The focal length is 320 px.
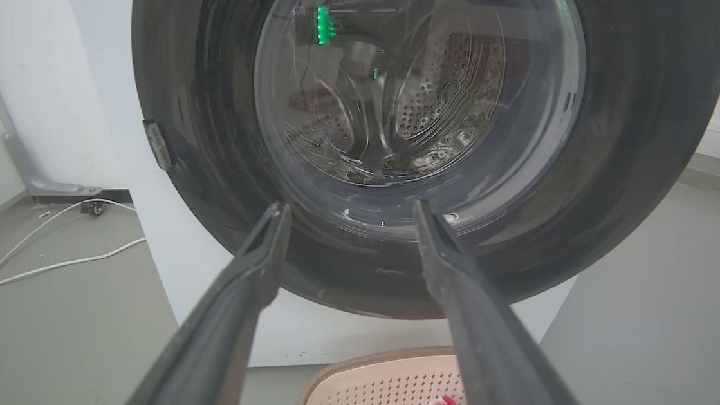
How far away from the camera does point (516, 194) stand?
14.58 inches

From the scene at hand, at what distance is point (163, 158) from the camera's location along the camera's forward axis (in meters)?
0.30

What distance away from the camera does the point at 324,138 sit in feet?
1.28

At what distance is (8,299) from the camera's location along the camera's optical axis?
0.69 meters

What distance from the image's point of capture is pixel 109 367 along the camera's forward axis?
0.57m

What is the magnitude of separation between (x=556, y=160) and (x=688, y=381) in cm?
61.8

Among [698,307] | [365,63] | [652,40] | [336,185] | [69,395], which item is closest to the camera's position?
[652,40]

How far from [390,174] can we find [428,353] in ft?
0.86

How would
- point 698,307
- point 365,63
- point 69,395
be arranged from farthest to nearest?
point 698,307 → point 69,395 → point 365,63

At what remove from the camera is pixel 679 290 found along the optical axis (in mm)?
776

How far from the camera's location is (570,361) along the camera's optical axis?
2.018ft

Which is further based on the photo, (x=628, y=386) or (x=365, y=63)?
(x=628, y=386)

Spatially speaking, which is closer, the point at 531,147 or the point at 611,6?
the point at 611,6

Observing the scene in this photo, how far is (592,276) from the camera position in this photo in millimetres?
814

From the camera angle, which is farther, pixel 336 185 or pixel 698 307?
pixel 698 307

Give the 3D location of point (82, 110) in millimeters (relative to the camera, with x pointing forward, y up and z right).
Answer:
(852, 259, -782)

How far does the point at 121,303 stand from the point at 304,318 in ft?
1.62

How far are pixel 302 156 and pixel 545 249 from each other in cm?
30.2

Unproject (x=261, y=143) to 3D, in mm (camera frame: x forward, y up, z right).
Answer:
(338, 63, -106)

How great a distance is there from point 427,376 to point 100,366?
1.934 ft

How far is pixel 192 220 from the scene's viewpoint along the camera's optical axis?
15.03 inches

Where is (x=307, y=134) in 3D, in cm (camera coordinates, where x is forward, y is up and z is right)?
(38.0, 8.2, -6.4)

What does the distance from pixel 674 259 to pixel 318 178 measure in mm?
1081
